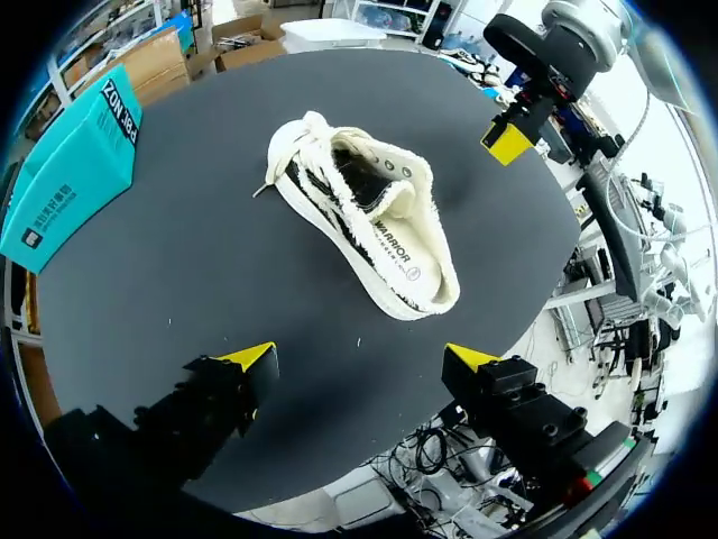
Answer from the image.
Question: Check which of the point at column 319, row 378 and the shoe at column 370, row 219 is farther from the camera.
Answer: The point at column 319, row 378 is more distant.

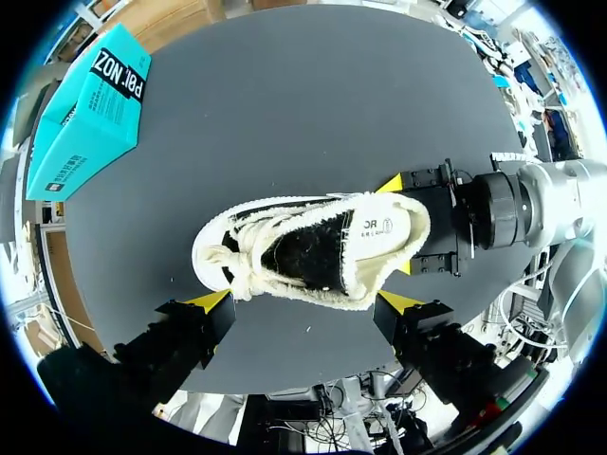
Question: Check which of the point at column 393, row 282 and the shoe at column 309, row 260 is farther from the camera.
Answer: The point at column 393, row 282 is more distant.

